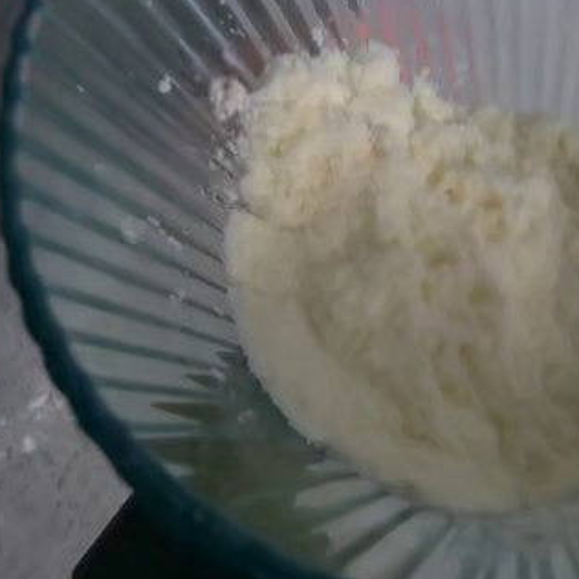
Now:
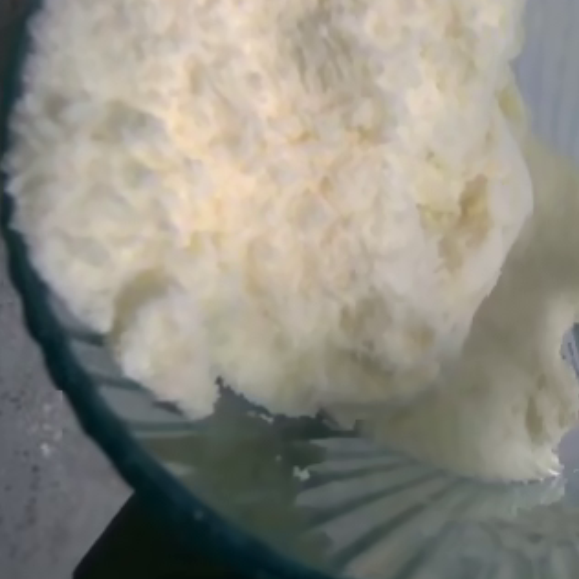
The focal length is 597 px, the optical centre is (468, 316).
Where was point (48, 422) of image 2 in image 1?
out of view
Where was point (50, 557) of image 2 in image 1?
out of view
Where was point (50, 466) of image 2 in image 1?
out of view
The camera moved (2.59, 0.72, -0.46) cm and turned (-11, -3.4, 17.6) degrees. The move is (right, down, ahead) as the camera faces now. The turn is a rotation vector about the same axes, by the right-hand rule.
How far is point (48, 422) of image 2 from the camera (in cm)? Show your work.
Match in image 1: out of view, so can't triangulate
Estimated depth ≈ 23.6 cm
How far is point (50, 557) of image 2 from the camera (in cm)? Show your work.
Match in image 1: out of view, so can't triangulate
Estimated depth ≈ 23.8 cm
